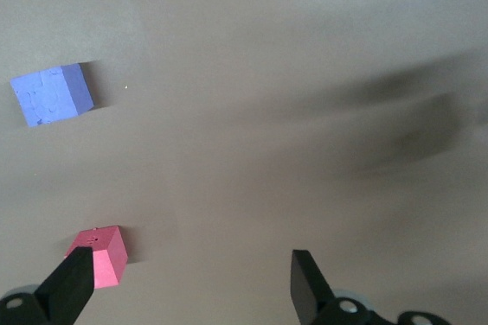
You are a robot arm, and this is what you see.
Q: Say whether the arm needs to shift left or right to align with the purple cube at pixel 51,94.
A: left
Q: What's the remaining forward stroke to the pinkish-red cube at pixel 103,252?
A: about 0.271 m
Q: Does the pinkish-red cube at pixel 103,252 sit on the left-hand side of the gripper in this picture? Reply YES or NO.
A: YES
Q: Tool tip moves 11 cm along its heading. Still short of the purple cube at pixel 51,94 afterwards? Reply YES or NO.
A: YES
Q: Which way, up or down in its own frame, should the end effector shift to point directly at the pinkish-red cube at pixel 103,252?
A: down
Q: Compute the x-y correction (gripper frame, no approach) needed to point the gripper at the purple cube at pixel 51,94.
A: left by 0.175 m, then up by 0.097 m
